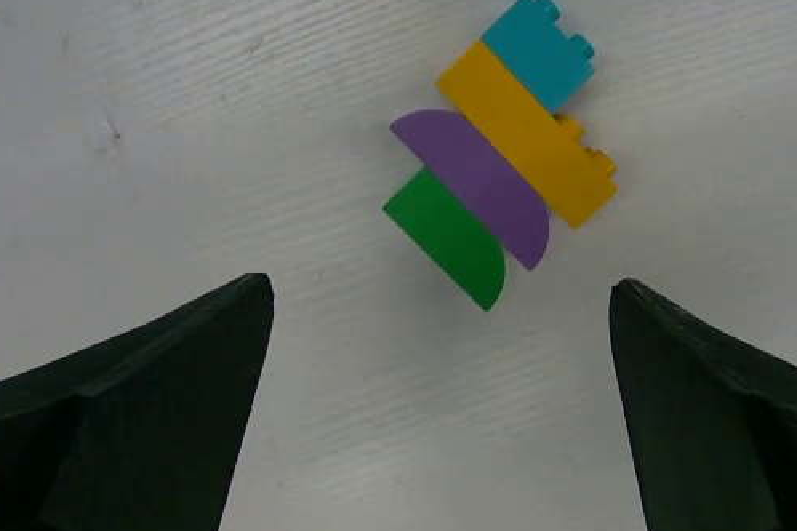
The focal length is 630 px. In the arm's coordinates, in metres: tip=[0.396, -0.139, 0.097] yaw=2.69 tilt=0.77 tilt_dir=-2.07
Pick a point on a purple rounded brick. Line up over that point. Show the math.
Purple rounded brick: at (453, 149)
Where the gripper would land: (434, 255)
Error right in the image ≈ 0.005 m
Error up in the image ≈ 0.033 m
Image right, in the arm's axes = (cos(yaw), sin(yaw)) = (cos(2.69), sin(2.69)) = (-0.900, 0.436)
Image up, in the arm's axes = (-sin(yaw), cos(yaw)) = (-0.436, -0.900)
Move = error right × image right + error up × image up = 0.005 × (-0.900, 0.436) + 0.033 × (-0.436, -0.900) = (-0.019, -0.028) m
Goal = tip + move = (0.396, -0.139) + (-0.019, -0.028) = (0.377, -0.167) m
Distance to move = √((-0.019)² + (-0.028)²) = 0.034 m
Lined up to begin with (within 0.02 m)? 0.034 ≥ 0.02, so no
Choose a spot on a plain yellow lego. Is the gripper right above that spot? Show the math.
Plain yellow lego: at (538, 141)
Where the gripper would land: (434, 255)
Error right in the image ≈ 0.031 m
Error up in the image ≈ 0.036 m
Image right, in the arm's axes = (cos(yaw), sin(yaw)) = (cos(2.69), sin(2.69)) = (-0.900, 0.436)
Image up, in the arm's axes = (-sin(yaw), cos(yaw)) = (-0.436, -0.900)
Move = error right × image right + error up × image up = 0.031 × (-0.900, 0.436) + 0.036 × (-0.436, -0.900) = (-0.044, -0.019) m
Goal = tip + move = (0.396, -0.139) + (-0.044, -0.019) = (0.352, -0.158) m
Distance to move = √((-0.044)² + (-0.019)²) = 0.048 m
Lined up (within 0.02 m)? 0.048 ≥ 0.02, so no
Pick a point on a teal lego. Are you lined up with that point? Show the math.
Teal lego: at (549, 61)
Where the gripper would land: (434, 255)
Error right in the image ≈ 0.034 m
Error up in the image ≈ 0.060 m
Image right, in the arm's axes = (cos(yaw), sin(yaw)) = (cos(2.69), sin(2.69)) = (-0.900, 0.436)
Image up, in the arm's axes = (-sin(yaw), cos(yaw)) = (-0.436, -0.900)
Move = error right × image right + error up × image up = 0.034 × (-0.900, 0.436) + 0.060 × (-0.436, -0.900) = (-0.057, -0.039) m
Goal = tip + move = (0.396, -0.139) + (-0.057, -0.039) = (0.339, -0.178) m
Distance to move = √((-0.057)² + (-0.039)²) = 0.069 m
Lined up (within 0.02 m)? 0.069 ≥ 0.02, so no
